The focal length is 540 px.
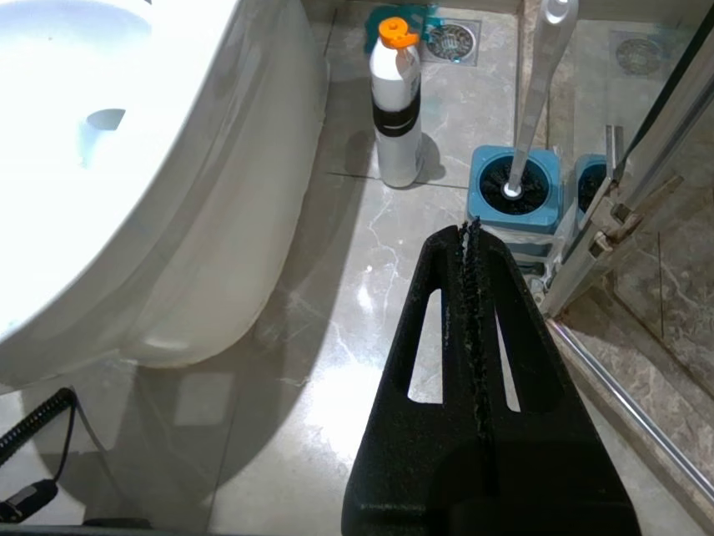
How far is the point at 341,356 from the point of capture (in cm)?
71.2

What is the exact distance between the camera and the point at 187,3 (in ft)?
1.41

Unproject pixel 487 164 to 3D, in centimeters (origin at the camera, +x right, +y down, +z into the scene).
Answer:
(15.3, -12.0, 61.4)

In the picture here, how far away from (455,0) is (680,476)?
79.9 centimetres

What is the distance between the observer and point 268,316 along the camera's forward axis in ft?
2.45

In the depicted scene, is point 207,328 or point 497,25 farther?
point 497,25

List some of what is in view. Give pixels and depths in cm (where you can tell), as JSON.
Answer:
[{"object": "glass shower door", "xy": [675, 113]}, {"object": "bottle", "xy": [396, 113], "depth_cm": 65.2}, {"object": "brush holder", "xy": [515, 190], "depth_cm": 59.7}]

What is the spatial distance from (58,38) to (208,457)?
49.6 cm

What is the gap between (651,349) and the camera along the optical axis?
0.63m

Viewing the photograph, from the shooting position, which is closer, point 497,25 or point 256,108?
point 256,108

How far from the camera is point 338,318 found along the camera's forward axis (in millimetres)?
733

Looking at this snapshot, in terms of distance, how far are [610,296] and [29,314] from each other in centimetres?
62.1

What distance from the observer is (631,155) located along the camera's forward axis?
0.37 meters

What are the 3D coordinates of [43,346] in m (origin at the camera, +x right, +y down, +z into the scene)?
(-0.208, 0.052, 0.378)

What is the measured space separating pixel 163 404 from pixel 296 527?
0.24 m

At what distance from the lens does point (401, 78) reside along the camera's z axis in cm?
61.5

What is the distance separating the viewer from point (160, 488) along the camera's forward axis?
680 mm

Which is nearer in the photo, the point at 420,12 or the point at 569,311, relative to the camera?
the point at 569,311
